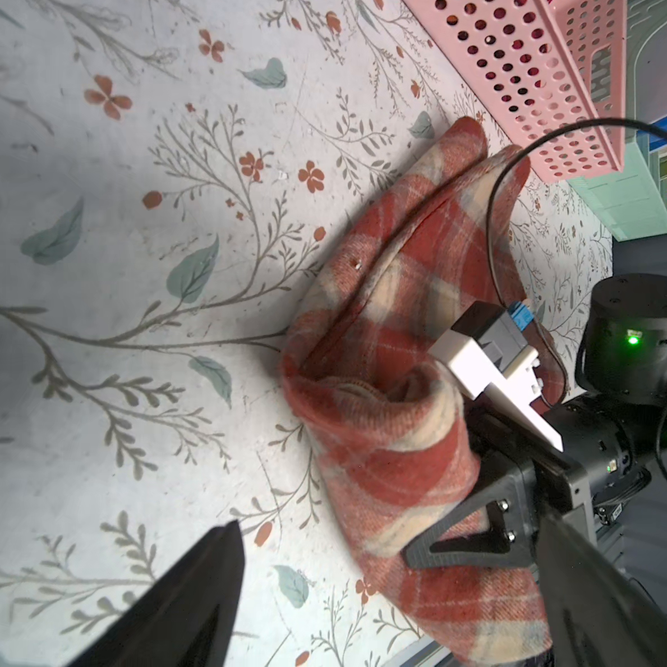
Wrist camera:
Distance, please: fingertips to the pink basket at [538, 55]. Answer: 34.1 cm
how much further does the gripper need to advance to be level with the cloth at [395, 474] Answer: 6.1 cm
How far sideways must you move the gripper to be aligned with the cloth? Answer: right: 0.5 cm
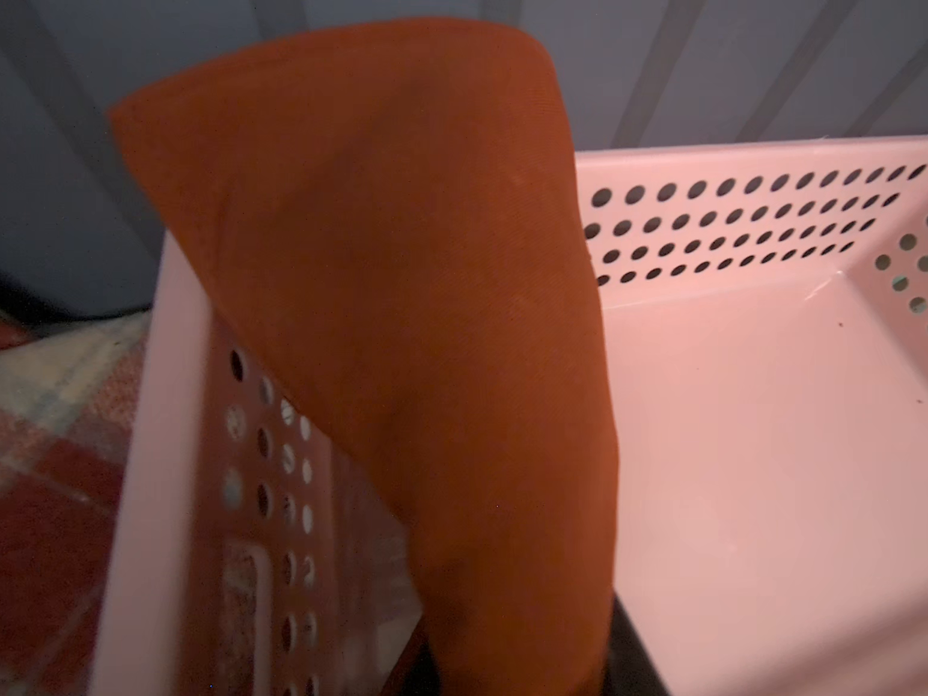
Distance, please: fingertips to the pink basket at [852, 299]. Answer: 23.9 cm
